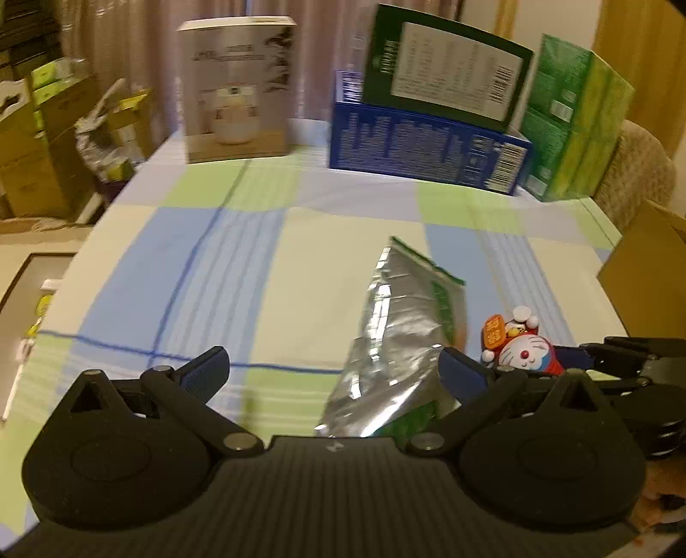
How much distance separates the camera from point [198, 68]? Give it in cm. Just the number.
29.0

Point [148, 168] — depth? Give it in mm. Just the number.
362

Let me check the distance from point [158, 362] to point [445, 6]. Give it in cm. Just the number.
143.8

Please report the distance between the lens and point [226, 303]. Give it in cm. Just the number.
23.8

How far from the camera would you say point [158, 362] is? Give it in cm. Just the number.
19.5

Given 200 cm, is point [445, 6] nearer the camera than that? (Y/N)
Y

